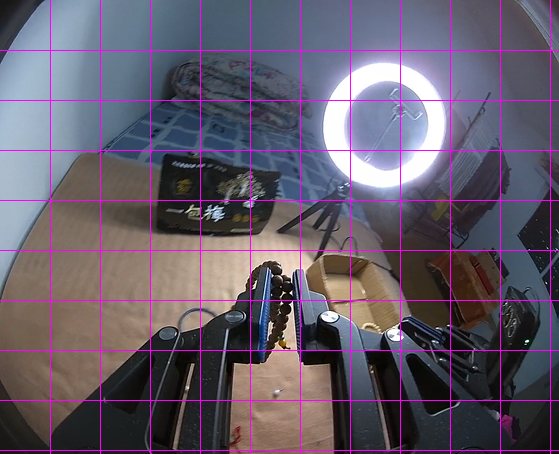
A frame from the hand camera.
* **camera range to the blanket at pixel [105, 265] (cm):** 27
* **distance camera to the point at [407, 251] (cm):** 158
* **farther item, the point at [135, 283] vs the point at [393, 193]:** point at [393, 193]
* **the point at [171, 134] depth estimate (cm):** 68
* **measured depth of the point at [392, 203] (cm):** 220
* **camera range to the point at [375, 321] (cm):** 44
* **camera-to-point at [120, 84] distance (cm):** 41
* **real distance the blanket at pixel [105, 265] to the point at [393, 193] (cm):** 247
